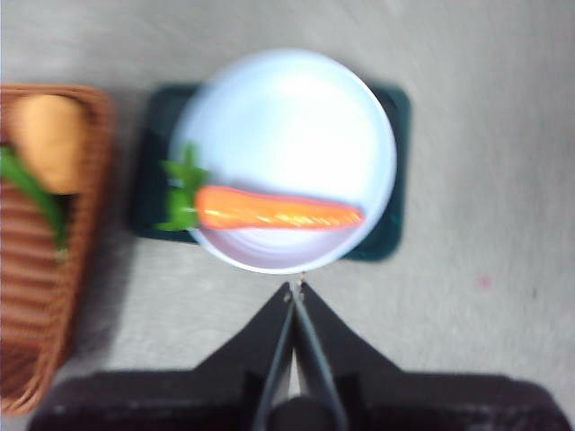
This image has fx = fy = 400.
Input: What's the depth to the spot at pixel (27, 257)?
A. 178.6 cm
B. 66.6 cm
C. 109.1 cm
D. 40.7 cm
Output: D
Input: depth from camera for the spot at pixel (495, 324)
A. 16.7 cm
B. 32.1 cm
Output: B
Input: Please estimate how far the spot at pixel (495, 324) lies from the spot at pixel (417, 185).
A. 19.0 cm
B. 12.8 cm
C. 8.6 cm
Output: B
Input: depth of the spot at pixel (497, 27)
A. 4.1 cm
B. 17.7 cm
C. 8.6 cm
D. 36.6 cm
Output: D
